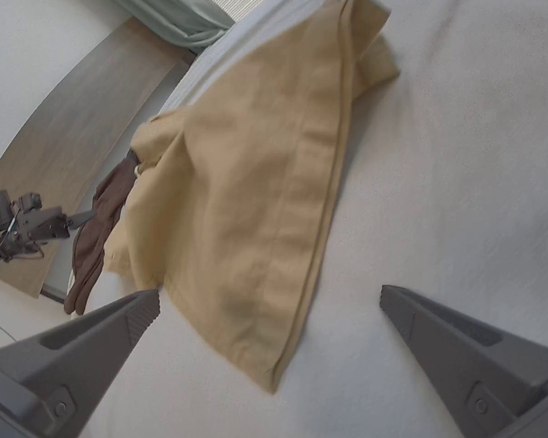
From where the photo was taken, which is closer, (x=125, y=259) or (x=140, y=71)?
(x=125, y=259)

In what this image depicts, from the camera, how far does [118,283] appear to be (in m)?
0.320

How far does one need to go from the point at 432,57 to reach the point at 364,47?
0.043m

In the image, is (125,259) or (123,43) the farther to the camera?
(123,43)

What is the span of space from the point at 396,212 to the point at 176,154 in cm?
15.9

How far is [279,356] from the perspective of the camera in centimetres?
10.4

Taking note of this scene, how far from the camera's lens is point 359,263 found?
0.319ft

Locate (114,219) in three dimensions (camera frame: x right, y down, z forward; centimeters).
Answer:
(-33.2, 1.1, 44.1)

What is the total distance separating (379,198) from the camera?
102 millimetres

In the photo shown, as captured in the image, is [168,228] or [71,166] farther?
[71,166]

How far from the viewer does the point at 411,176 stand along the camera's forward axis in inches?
3.69

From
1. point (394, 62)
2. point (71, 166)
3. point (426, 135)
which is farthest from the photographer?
point (71, 166)

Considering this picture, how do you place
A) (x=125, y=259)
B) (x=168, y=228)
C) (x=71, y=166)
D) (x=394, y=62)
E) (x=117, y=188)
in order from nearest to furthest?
(x=394, y=62), (x=168, y=228), (x=125, y=259), (x=117, y=188), (x=71, y=166)

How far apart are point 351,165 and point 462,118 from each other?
59 millimetres

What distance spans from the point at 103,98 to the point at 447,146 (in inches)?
49.90

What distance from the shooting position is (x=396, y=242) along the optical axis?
89 mm

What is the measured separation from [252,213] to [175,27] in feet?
4.511

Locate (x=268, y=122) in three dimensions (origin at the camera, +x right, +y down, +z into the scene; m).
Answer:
(-0.003, -0.052, 0.120)

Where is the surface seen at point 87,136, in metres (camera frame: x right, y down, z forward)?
(-0.816, -0.325, 0.814)

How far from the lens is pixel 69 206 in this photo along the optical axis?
2.519 feet

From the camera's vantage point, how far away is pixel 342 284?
0.099 m

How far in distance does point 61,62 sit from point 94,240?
38.02 inches

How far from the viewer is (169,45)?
104.4 cm
